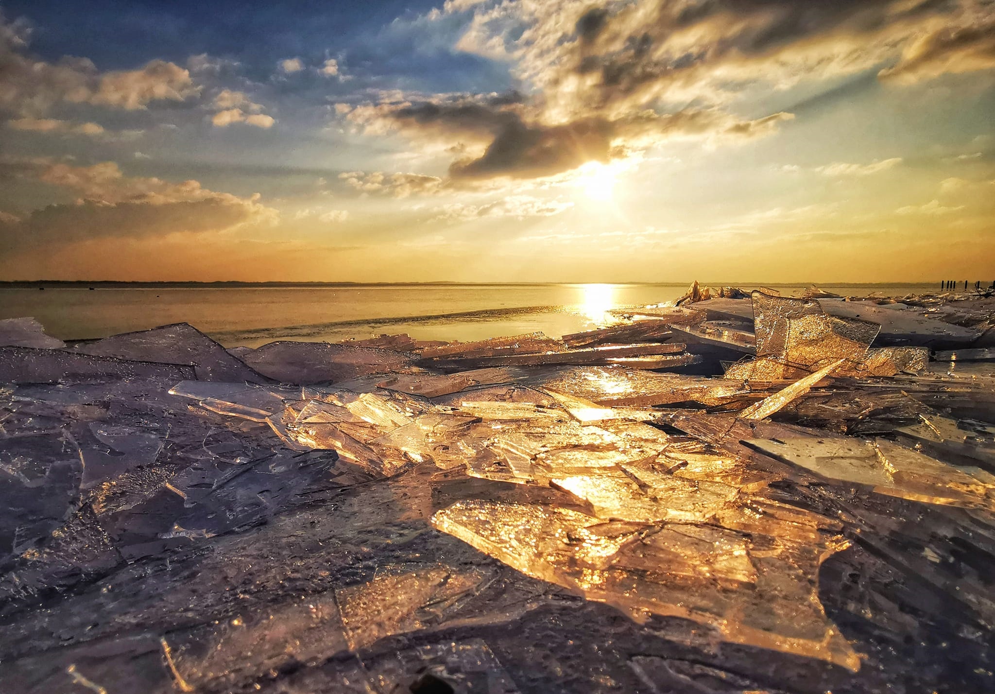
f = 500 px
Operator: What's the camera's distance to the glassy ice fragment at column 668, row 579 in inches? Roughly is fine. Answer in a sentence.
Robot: The distance from the camera to the glassy ice fragment at column 668, row 579 is 22 inches.
